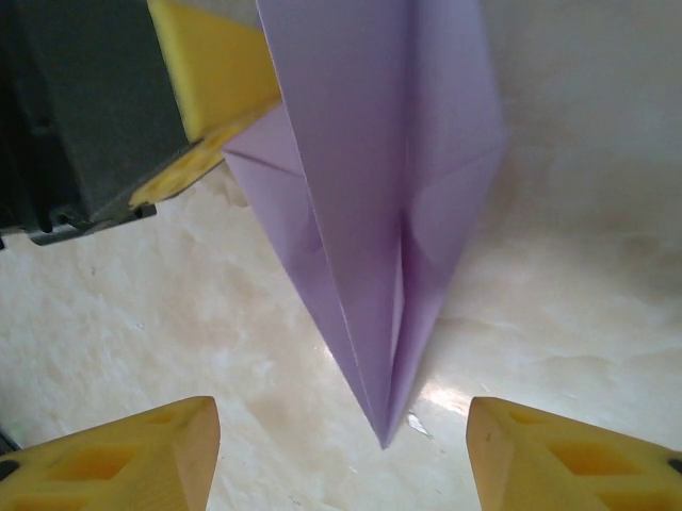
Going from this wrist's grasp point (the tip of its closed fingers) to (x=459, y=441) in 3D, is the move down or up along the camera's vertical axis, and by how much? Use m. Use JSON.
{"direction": "down", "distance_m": 0.034}

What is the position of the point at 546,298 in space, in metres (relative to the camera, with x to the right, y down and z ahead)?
(0.068, 0.013, 0.139)

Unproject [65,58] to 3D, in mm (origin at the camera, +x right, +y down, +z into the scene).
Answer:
(-67, -49, 100)

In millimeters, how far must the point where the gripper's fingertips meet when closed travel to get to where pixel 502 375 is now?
80

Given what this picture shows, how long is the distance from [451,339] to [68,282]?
275mm

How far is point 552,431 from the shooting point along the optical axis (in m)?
0.073

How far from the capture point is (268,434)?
21.2cm

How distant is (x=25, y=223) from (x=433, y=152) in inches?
4.83

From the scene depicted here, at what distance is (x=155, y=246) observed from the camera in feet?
0.791

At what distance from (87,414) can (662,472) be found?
1.147 ft

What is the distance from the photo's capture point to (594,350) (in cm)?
13.3

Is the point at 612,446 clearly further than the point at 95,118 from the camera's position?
No

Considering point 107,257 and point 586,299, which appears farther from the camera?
point 107,257

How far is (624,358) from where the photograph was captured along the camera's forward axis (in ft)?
0.423

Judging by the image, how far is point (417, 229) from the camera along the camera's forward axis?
0.146 m

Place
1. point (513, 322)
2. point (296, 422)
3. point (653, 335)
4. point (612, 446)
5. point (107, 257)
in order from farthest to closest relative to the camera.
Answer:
point (107, 257) → point (296, 422) → point (513, 322) → point (653, 335) → point (612, 446)

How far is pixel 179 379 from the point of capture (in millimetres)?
244

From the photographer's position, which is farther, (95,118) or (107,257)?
(107,257)

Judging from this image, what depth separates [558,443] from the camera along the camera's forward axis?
71 millimetres

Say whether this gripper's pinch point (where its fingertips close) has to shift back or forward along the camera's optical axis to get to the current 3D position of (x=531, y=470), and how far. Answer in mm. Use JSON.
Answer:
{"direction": "back", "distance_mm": 28}

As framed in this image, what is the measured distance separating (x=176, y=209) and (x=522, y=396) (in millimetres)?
190

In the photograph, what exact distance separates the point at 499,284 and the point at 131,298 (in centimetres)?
21.8

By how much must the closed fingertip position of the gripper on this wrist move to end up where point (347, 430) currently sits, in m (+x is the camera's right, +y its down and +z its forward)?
(0.002, 0.041, 0.093)

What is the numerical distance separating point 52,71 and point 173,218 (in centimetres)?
13.3

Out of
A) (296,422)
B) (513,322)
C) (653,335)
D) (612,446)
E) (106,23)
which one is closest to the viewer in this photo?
(612,446)

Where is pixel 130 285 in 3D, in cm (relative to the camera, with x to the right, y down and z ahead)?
(-13.1, 1.6, 25.9)

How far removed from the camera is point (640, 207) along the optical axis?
0.122 m
